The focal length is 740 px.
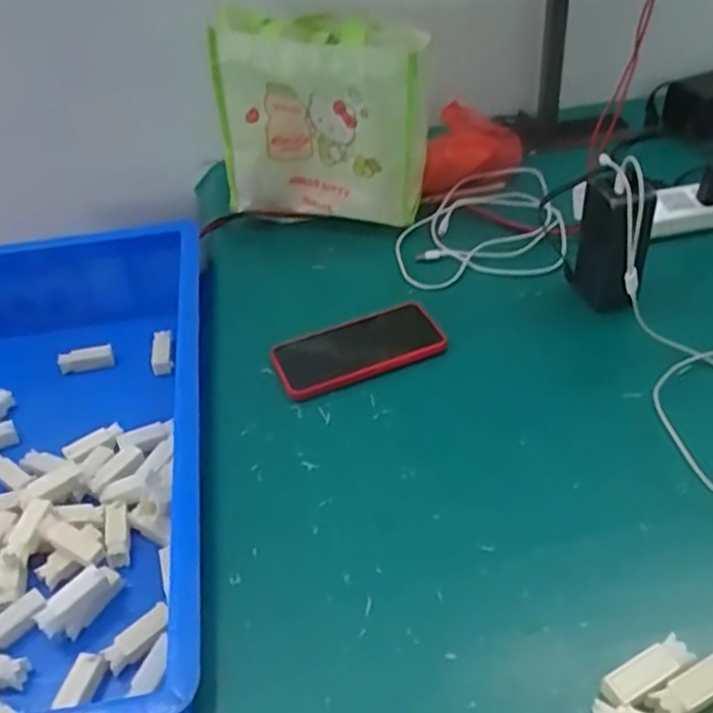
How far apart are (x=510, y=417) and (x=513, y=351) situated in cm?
9.3

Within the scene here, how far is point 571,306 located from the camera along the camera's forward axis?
775 mm

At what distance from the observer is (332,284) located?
2.759ft

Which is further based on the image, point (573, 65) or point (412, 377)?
point (573, 65)

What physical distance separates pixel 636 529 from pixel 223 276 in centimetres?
59.1

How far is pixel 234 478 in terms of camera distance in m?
0.648

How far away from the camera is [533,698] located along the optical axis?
481 mm

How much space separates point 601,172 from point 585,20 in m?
0.405

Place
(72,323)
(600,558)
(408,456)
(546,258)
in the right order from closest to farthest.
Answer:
(600,558), (408,456), (546,258), (72,323)

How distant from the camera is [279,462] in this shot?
65.3 centimetres

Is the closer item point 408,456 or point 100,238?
point 408,456

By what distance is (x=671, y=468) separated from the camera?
23.86 inches

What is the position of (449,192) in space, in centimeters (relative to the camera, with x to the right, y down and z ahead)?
(11.9, -21.1, 94.7)

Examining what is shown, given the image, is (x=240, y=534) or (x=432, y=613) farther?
(x=240, y=534)

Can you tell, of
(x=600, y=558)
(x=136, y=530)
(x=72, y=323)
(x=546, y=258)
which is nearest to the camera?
(x=600, y=558)

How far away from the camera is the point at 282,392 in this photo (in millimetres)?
715

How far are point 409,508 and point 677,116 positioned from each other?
73.0 cm

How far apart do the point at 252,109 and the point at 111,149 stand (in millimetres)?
190

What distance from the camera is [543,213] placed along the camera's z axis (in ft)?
2.897

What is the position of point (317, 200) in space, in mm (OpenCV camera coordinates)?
(-50, -198, 937)

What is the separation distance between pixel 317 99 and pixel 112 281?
13.87 inches

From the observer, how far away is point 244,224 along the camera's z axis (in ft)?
3.139

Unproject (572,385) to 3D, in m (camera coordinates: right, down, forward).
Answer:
(0.201, 0.027, 0.689)
